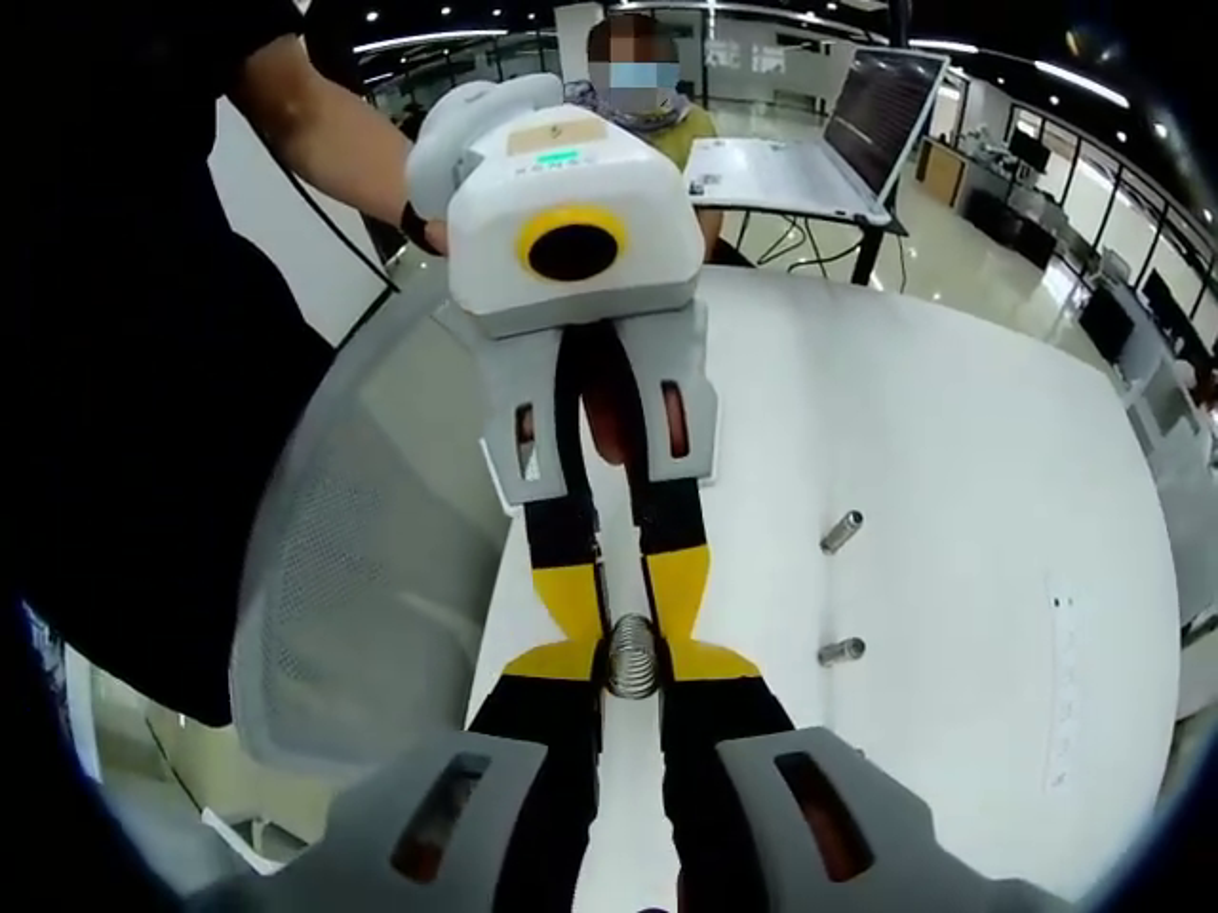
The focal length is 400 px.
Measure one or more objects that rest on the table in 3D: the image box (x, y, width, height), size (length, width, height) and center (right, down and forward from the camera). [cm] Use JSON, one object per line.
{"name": "small metal cylinder", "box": [818, 637, 48, 31], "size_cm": [1.6, 1.2, 5.7], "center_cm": [15.5, 13.5, 22.0]}

